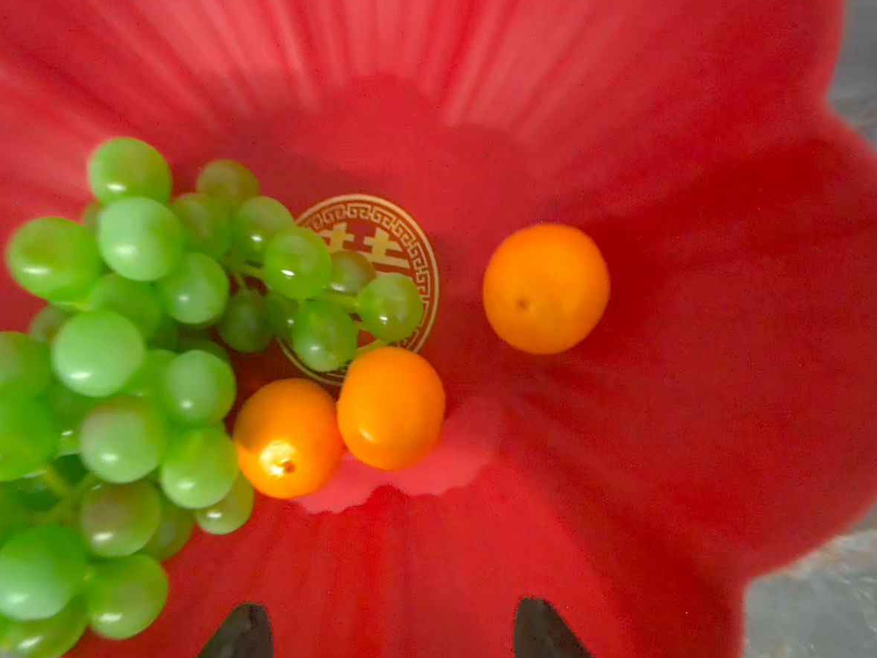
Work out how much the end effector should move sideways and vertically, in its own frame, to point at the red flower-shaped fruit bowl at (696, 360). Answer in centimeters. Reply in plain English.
To center the red flower-shaped fruit bowl at (696, 360) on the tool axis, the gripper moves 7.3 centimeters to the right and 3.1 centimeters up.
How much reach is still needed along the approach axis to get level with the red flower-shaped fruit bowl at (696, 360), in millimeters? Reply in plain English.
The axial distance from the jaws to the red flower-shaped fruit bowl at (696, 360) is 39 millimeters.
